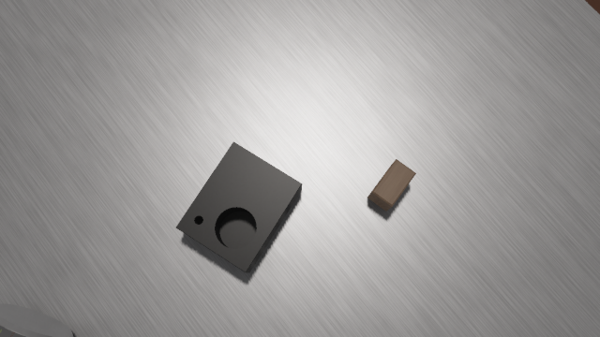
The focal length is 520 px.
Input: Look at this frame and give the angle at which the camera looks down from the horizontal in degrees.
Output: around 78°
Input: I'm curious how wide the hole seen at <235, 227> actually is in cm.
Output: around 4 cm
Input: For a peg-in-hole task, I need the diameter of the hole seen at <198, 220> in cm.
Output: around 1 cm
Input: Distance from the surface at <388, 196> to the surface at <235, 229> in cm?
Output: around 17 cm
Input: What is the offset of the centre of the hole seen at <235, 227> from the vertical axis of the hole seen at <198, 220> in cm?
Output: around 4 cm
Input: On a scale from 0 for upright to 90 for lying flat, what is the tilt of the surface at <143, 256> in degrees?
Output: around 90°
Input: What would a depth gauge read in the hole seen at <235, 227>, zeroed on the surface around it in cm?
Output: around 3 cm
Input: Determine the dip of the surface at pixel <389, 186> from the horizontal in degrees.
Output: around 0°
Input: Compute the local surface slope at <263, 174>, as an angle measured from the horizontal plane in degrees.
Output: around 0°
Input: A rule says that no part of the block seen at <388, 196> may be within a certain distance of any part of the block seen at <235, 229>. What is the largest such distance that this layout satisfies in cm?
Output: around 7 cm
